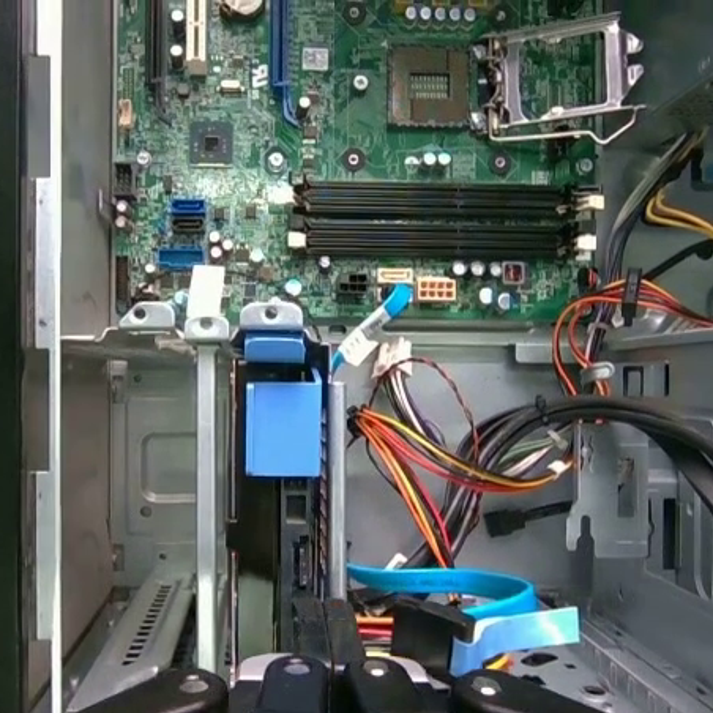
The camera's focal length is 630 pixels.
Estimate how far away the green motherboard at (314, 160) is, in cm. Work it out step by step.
Real size ~ 24.5 cm
Opposite edges: (117, 160), (593, 160)
Apparent size = 593 - 117 = 476 px
Distance = focal length * real size / apparent size = 630 * 24.5 / 476 = 32.4 cm
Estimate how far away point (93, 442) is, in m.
0.296
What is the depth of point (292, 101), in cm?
31.9
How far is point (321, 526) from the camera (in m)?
0.187
